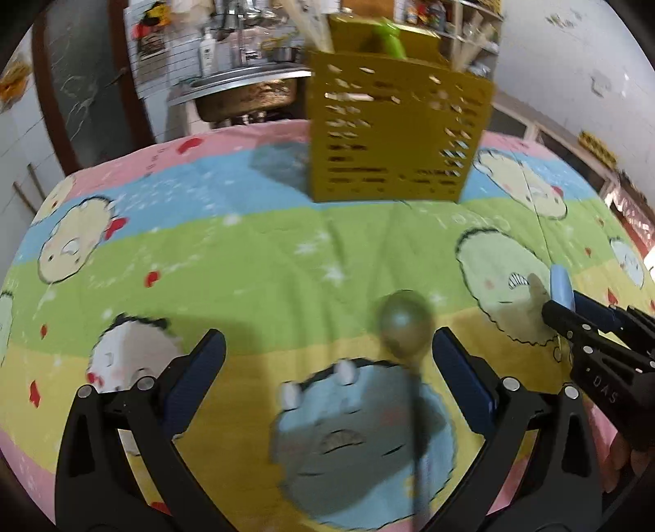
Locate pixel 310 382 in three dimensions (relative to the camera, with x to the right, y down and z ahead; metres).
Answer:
(-0.009, 0.065, 0.124)

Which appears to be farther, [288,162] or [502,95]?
[502,95]

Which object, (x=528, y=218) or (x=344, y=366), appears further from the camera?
(x=528, y=218)

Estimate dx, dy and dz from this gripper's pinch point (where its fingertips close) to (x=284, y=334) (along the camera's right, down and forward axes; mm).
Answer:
(-25, 8, 11)

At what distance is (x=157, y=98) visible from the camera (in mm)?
921

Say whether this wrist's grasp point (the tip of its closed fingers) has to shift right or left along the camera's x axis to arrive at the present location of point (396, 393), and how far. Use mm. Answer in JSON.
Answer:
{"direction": "right", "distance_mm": 37}

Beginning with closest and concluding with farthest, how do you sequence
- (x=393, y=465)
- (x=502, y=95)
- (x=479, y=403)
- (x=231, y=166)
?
(x=479, y=403) < (x=393, y=465) < (x=231, y=166) < (x=502, y=95)

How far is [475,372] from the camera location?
7.2 cm

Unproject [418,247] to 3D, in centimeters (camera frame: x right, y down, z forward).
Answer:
(6.9, -1.0, 18.3)

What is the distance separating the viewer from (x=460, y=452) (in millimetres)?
93

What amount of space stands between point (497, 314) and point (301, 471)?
157mm

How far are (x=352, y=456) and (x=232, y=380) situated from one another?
77mm

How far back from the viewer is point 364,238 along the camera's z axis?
0.190 meters

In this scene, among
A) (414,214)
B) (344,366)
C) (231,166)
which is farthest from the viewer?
(231,166)

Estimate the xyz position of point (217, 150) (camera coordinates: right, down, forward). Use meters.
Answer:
(-0.137, -0.136, 0.271)

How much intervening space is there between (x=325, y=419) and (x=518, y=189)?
0.327 metres

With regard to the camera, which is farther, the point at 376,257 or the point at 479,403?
the point at 376,257

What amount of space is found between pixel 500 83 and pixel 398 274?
2133 mm

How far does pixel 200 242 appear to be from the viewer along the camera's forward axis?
18.3 centimetres

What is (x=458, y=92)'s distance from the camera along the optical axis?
0.471ft

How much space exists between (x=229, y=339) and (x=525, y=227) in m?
0.286

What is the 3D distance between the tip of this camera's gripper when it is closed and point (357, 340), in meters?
0.023

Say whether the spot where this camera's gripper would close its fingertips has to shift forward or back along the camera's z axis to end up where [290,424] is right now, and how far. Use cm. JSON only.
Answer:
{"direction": "back", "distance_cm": 2.2}

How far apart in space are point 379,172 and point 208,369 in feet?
0.622

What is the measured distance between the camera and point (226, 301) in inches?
6.04

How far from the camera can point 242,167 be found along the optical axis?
0.804ft

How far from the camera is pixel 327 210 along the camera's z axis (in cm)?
21.1
